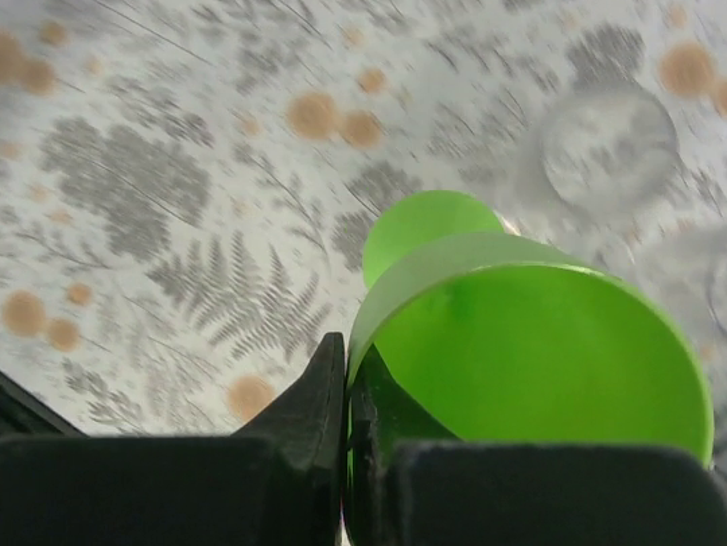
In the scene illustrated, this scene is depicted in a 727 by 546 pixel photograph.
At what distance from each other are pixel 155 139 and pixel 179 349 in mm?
178

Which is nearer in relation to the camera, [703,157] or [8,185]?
[703,157]

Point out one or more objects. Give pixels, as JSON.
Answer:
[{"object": "glass", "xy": [549, 344]}]

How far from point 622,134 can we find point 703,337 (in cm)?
17.0

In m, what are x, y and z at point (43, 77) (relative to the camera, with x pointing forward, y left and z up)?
(0.442, 0.273, 0.167)

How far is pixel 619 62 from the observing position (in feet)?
1.34

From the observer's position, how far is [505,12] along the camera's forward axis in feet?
1.36

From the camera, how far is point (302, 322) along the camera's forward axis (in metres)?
0.43

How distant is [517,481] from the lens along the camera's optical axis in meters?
0.03

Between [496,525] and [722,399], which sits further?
[722,399]

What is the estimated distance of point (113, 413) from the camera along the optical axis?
449 mm

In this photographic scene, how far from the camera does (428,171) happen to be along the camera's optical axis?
0.42 meters

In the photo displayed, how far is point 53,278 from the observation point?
0.45m

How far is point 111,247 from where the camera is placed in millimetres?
443

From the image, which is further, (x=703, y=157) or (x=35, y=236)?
(x=35, y=236)

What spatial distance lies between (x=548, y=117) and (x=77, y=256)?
0.41m

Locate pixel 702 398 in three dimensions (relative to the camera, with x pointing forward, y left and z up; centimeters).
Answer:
(11.8, -7.6, -2.8)

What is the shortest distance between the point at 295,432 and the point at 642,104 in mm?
427
